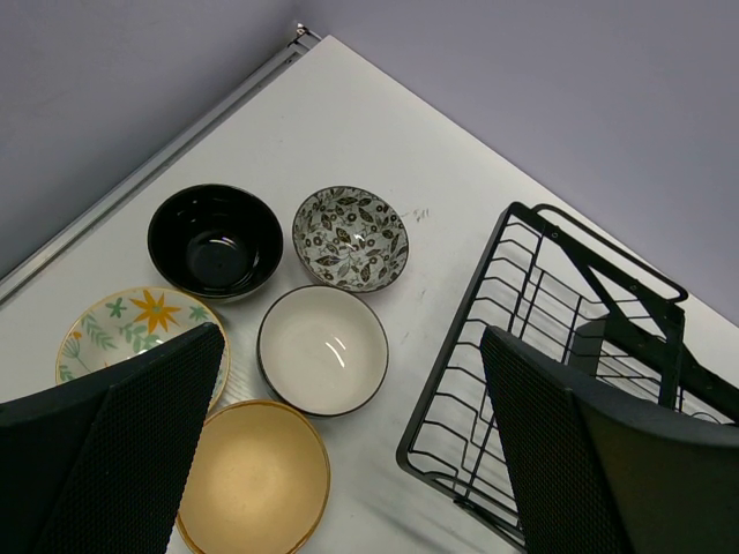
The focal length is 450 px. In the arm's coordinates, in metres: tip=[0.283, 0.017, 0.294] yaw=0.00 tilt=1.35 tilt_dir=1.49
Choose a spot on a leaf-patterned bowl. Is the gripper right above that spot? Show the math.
Leaf-patterned bowl: at (350, 239)
Going straight down, the gripper lands at: (259, 430)
Error right in the image ≈ 0.076 m
Error up in the image ≈ 0.206 m
Image right, in the arm's axes = (cos(yaw), sin(yaw)) = (cos(0.00), sin(0.00)) = (1.000, 0.000)
Image up, in the arm's axes = (-sin(yaw), cos(yaw)) = (0.000, 1.000)
Move = error right × image right + error up × image up = 0.076 × (1.000, 0.000) + 0.206 × (0.000, 1.000) = (0.076, 0.206) m
Target = tip + move = (0.283, 0.017) + (0.076, 0.206) = (0.359, 0.223) m
Length of the move = √(0.076² + 0.206²) = 0.220 m
Lined up (within 0.02 m)? 0.220 ≥ 0.02, so no
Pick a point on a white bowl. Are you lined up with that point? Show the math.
White bowl: at (321, 345)
Going straight down, the gripper lands at: (259, 430)
Error right in the image ≈ 0.051 m
Error up in the image ≈ 0.083 m
Image right, in the arm's axes = (cos(yaw), sin(yaw)) = (cos(0.00), sin(0.00)) = (1.000, 0.000)
Image up, in the arm's axes = (-sin(yaw), cos(yaw)) = (0.000, 1.000)
Move = error right × image right + error up × image up = 0.051 × (1.000, 0.000) + 0.083 × (0.000, 1.000) = (0.051, 0.083) m
Target = tip + move = (0.283, 0.017) + (0.051, 0.083) = (0.334, 0.100) m
Length of the move = √(0.051² + 0.083²) = 0.097 m
Lined up (within 0.02 m)? 0.097 ≥ 0.02, so no
